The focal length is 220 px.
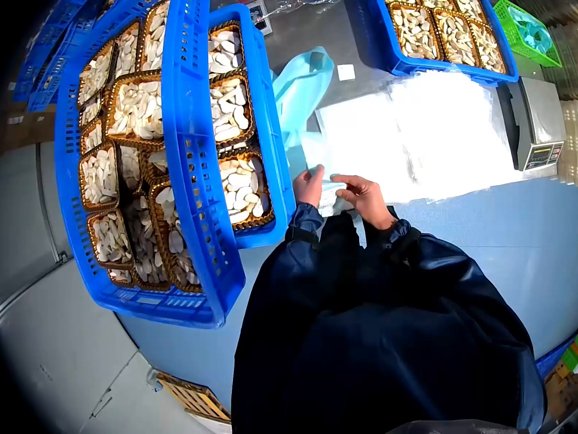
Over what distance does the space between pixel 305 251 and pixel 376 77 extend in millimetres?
460

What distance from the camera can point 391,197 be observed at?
0.505m

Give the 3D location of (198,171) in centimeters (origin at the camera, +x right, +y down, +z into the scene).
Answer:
(-11.7, -5.8, 26.4)

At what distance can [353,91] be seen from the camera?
48.0 centimetres

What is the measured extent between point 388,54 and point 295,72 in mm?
250

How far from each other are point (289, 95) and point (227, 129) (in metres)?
0.273

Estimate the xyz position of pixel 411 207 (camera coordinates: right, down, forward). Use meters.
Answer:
(0.744, -0.061, 1.214)

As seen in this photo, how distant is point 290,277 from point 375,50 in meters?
0.575

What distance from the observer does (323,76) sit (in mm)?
464

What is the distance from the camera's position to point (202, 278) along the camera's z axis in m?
0.236

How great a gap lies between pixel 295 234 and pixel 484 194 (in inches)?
54.23

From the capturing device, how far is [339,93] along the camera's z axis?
1.607 feet

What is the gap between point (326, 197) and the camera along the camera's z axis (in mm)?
473

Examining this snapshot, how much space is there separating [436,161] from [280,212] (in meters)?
0.426

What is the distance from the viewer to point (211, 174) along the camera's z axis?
0.296 meters

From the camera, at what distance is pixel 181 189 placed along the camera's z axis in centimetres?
21.1

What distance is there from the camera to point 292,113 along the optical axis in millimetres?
509

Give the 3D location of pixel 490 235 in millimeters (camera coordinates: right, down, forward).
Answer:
(1468, 141, 1122)
